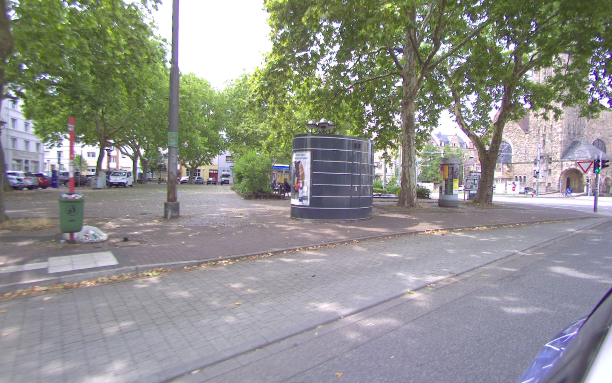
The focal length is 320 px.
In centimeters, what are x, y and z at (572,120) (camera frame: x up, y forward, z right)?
(1312, 6374, 5455)

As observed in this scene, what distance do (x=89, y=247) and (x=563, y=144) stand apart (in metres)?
81.1

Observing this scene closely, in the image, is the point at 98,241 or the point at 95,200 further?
the point at 95,200

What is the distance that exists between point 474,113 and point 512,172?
2129 inches

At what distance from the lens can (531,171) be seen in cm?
6982

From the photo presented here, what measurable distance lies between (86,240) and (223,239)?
8.87 feet

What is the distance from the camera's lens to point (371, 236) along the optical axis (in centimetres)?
880

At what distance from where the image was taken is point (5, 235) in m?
6.54

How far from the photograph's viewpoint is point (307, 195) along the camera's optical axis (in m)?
10.2

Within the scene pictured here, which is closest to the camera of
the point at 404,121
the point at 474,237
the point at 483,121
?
the point at 474,237

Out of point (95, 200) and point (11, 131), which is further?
point (11, 131)

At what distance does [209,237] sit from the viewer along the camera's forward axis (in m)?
7.42

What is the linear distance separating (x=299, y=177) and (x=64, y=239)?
636 cm

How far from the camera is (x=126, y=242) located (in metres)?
6.57

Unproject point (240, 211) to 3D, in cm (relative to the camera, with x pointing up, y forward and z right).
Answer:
(-87, 1216, -236)

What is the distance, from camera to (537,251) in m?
7.44

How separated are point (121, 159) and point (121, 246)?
81003 mm

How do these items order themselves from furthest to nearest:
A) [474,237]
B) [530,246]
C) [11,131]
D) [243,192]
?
[11,131] > [243,192] > [474,237] > [530,246]

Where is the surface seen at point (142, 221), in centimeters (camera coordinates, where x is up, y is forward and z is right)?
(-95, 917, -462)

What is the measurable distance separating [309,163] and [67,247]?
21.7ft

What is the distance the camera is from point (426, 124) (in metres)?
28.5

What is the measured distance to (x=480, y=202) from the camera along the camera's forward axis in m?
20.5

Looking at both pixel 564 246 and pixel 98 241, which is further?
pixel 564 246
